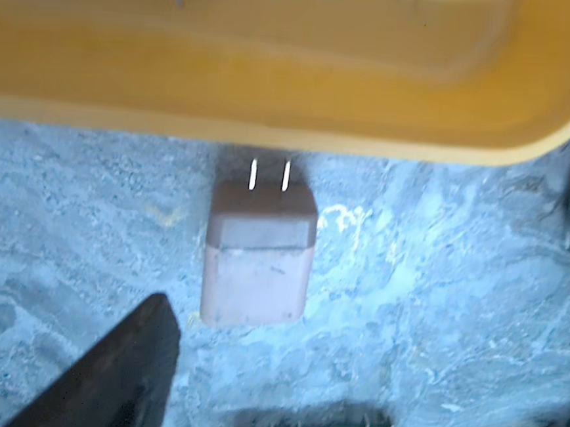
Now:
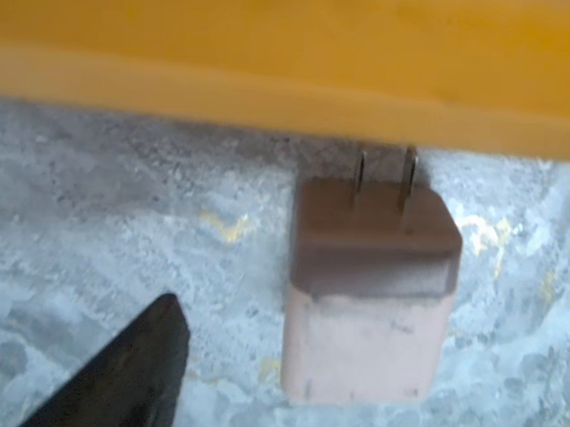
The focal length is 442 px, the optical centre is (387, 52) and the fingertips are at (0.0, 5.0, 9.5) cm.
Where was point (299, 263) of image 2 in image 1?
[212, 232]
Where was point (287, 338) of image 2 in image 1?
[204, 284]
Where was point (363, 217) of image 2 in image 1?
[255, 201]
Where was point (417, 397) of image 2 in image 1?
[292, 321]
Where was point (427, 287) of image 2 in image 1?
[294, 242]
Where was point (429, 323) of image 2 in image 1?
[296, 267]
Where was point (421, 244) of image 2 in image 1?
[290, 215]
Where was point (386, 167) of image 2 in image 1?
[275, 172]
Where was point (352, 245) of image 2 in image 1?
[246, 217]
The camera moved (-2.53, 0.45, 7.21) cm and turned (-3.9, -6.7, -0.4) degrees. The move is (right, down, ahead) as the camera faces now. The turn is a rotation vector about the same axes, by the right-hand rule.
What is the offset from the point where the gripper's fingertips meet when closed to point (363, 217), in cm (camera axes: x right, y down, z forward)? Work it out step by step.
In image 1: (255, 201)
Lens distortion: small
Without the rotation = (255, 201) rotated by (3.9, 6.7, 0.4) degrees = (311, 164)
Shift in y = 164 - 217 = -53 px
Pixels from centre = 164 - 52 = 112 px
Depth = (focal length × move down - pixels from centre × move ahead) / shift = (442 × 0.45 - 112 × 7.21) / (-53) = (198.9 - 807.52) / (-53) = -608.62 / (-53) = 11.5 cm
Right of the camera ≈ -0.6 cm
Down from the camera ≈ 4.0 cm
From the fingertips = (right, down, depth) - fingertips = (-0.6, 4.0, 11.5) - (0.0, 5.0, 9.5) = (-0.6, -1.0, 2.0) cm
Between the fingers? no
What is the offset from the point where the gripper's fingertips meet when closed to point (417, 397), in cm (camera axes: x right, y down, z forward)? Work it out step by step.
In image 1: (292, 321)
Lens distortion: small
Without the rotation = (292, 321) rotated by (3.9, 6.7, 0.4) degrees = (346, 277)
Shift in y = 277 - 397 = -120 px
Pixels from centre = 277 - 52 = 225 px
Depth = (focal length × move down - pixels from centre × move ahead) / shift = (442 × 0.45 - 225 × 7.21) / (-120) = (198.9 - 1622.25) / (-120) = -1423.35 / (-120) = 11.9 cm
Right of the camera ≈ 0.8 cm
Down from the camera ≈ 8.8 cm
From the fingertips = (right, down, depth) - fingertips = (0.8, 8.8, 11.9) - (0.0, 5.0, 9.5) = (0.8, 3.8, 2.4) cm
Between the fingers? no
